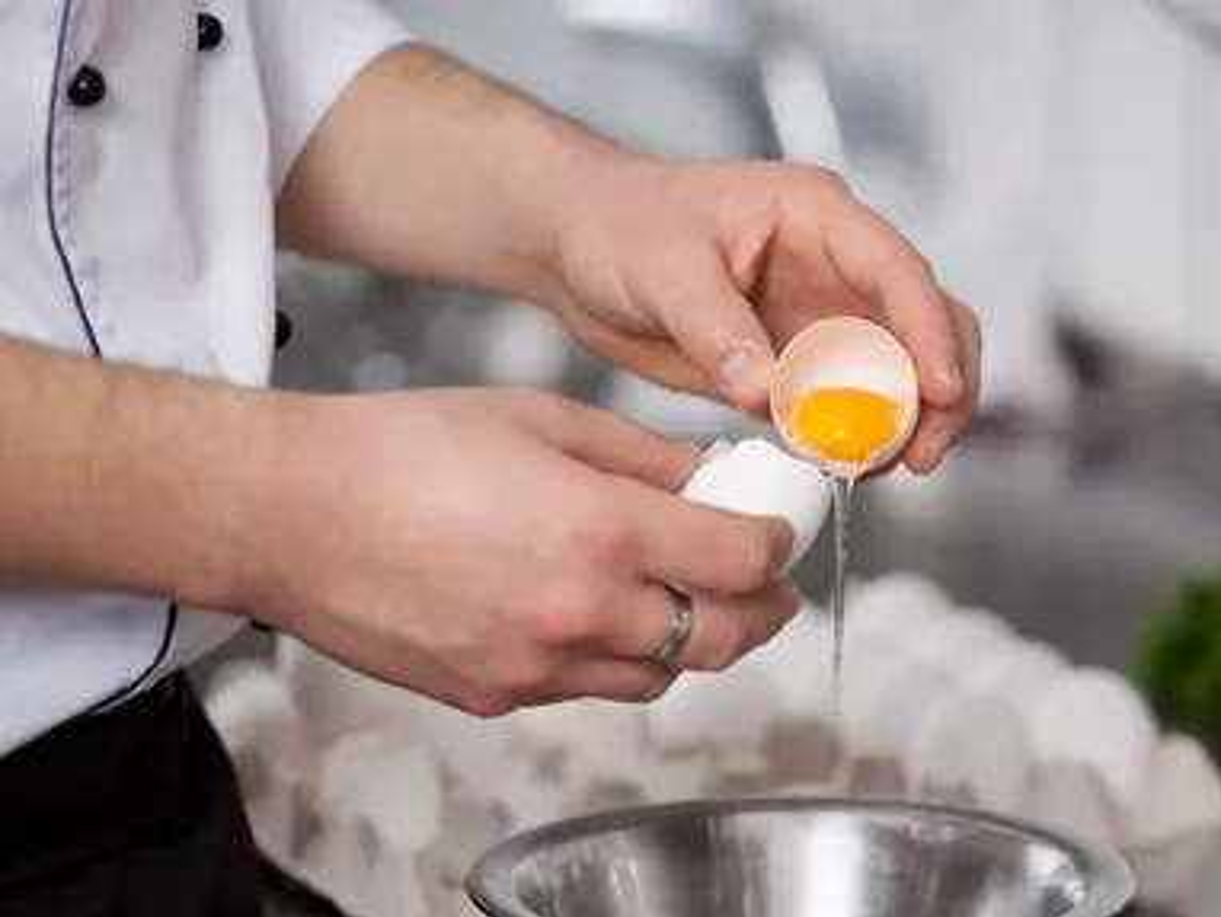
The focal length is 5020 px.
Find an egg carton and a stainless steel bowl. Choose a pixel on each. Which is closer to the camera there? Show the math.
Egg carton: pixel (727, 730), depth ≈ 175.5 cm
Stainless steel bowl: pixel (778, 889), depth ≈ 157.0 cm
Depths: 157.0 < 175.5
Answer: stainless steel bowl
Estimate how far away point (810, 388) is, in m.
1.495
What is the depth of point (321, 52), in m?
1.671
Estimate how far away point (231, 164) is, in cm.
158.3
